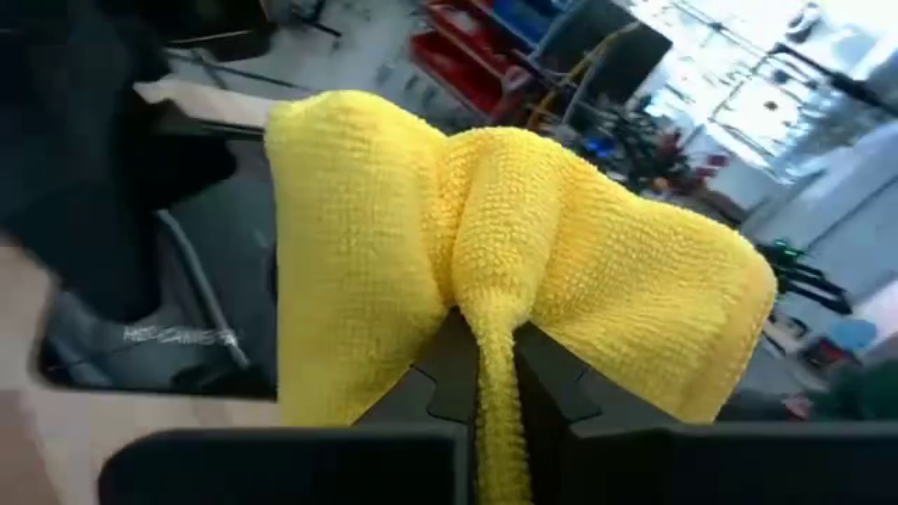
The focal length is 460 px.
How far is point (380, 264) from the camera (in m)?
0.098
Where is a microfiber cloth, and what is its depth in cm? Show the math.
Position in the image: (435, 222)
Opposite edges: (276, 225), (721, 403)
Apparent span = sqrt((721 - 276)^2 + (403 - 225)^2) = 479 px
Real span ≈ 10.6 cm
Depth = focal length * real span / apparent span = 460 * 10.6 / 479 = 10.2 cm
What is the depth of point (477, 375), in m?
0.074
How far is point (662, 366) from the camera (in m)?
0.094
